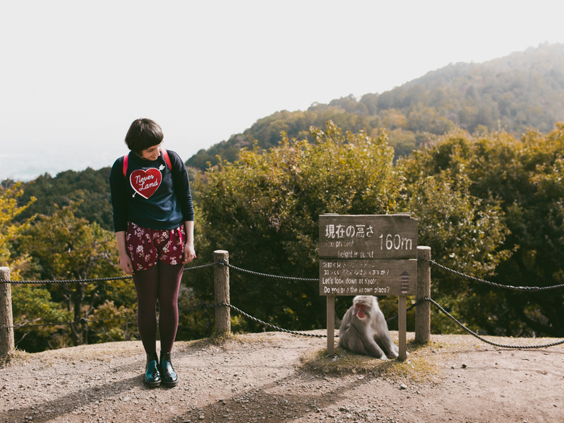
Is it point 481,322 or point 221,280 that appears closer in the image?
point 221,280

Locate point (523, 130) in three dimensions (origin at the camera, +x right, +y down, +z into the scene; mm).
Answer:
(45672, -15308, 76972)

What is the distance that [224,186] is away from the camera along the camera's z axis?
1175cm

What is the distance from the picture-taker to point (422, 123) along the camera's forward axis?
259ft

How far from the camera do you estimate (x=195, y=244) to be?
12899mm

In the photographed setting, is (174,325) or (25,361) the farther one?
(25,361)

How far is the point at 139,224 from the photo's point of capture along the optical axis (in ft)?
9.40

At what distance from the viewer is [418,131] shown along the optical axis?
2883 inches

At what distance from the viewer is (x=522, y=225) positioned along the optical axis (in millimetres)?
13247

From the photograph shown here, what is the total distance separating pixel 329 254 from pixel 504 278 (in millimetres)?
13451

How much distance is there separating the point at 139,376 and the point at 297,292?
9621 millimetres

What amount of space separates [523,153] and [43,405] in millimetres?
16419

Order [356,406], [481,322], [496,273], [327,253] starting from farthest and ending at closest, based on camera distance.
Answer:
1. [481,322]
2. [496,273]
3. [327,253]
4. [356,406]

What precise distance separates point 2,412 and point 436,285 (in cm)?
1165

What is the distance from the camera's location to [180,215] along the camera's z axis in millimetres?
3027

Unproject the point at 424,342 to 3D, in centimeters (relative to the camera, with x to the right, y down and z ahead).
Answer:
(144, 133, 409)

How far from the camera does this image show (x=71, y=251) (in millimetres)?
15763

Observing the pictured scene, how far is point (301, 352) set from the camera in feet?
13.0

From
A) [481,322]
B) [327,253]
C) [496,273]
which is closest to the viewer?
[327,253]

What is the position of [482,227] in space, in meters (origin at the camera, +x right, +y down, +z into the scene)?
(5.79, 0.47, 11.75)

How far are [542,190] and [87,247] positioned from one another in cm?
1682

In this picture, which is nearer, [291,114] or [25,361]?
[25,361]

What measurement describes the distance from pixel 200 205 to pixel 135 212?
10098 millimetres
